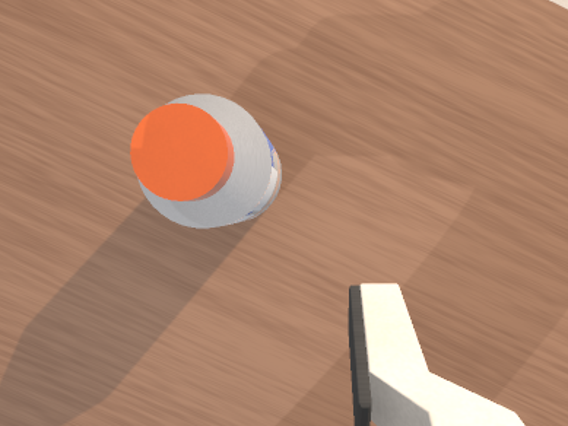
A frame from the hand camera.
Q1. What's the depth of pixel (192,175) in this frame?
(A) 7 cm (B) 3 cm (C) 16 cm
A1. C

Q2. How far from the camera would you say the bottle at (205,161) is?
(A) 70 cm (B) 33 cm (C) 16 cm (D) 8 cm
A2. C

Q3. What's the camera's distance to pixel (60,264)?
(A) 55 cm (B) 230 cm (C) 27 cm (D) 113 cm
A3. C

Q4. Tell me the distance between the camera and pixel (59,241).
(A) 27 cm (B) 10 cm (C) 17 cm (D) 44 cm
A4. A

